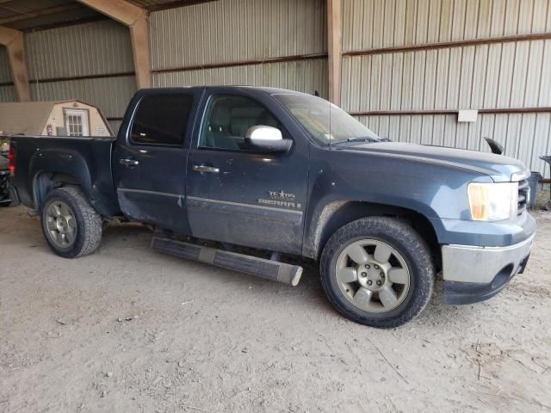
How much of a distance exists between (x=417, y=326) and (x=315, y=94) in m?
2.85

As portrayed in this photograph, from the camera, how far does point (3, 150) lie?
7.83 m

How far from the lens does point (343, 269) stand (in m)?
3.04

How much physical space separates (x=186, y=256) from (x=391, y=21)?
332 inches

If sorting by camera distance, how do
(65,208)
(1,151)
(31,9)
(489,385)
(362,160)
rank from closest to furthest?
1. (489,385)
2. (362,160)
3. (65,208)
4. (1,151)
5. (31,9)

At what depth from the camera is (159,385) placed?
232 cm

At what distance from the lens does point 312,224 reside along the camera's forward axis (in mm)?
3113

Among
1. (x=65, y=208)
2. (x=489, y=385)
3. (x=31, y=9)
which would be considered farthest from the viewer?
(x=31, y=9)

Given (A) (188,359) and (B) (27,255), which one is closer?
(A) (188,359)

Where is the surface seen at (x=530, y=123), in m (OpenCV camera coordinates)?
(5.60, -1.82, 8.74)

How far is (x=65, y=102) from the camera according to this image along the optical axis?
11.2m

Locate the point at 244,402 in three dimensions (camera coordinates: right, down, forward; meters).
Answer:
(-0.17, 1.07, 2.18)

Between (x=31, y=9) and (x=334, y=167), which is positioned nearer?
(x=334, y=167)

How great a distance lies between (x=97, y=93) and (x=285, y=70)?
7.76m

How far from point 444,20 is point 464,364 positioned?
8848 mm

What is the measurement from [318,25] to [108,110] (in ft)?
28.0

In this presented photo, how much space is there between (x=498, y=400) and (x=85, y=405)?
225 cm

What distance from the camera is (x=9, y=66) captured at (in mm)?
16172

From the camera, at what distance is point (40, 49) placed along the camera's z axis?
15.8 metres

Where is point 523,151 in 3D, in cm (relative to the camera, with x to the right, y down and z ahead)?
(552, -122, 889)

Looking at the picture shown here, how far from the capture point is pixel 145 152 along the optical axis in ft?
12.7

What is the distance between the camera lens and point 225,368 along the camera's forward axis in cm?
249

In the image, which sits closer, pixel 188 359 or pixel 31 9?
pixel 188 359
